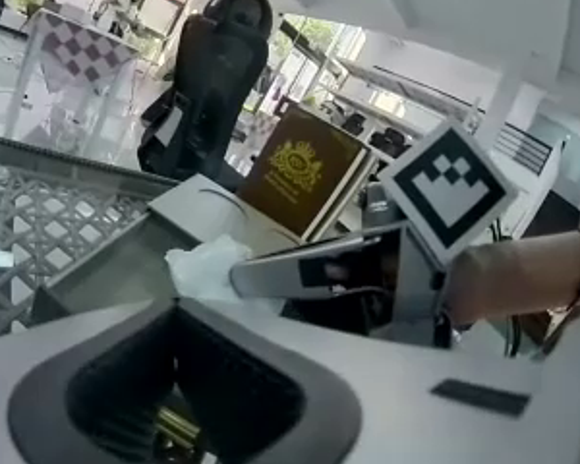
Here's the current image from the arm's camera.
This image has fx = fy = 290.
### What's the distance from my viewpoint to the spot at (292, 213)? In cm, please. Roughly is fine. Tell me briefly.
Relative to the camera, the spot at (292, 213) sits at a depth of 49 cm.

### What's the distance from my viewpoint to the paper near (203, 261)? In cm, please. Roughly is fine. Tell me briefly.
Relative to the camera, the paper near (203, 261) sits at a depth of 22 cm.

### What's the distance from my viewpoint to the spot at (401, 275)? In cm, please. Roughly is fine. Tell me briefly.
Relative to the camera, the spot at (401, 275) sits at a depth of 18 cm.

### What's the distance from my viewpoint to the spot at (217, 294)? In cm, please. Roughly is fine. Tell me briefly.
Relative to the camera, the spot at (217, 294) sits at a depth of 23 cm.

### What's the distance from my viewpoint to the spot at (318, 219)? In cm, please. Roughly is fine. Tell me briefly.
Relative to the camera, the spot at (318, 219) sits at a depth of 48 cm.

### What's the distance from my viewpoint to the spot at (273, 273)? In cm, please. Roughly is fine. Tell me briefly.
Relative to the camera, the spot at (273, 273) sits at a depth of 21 cm.

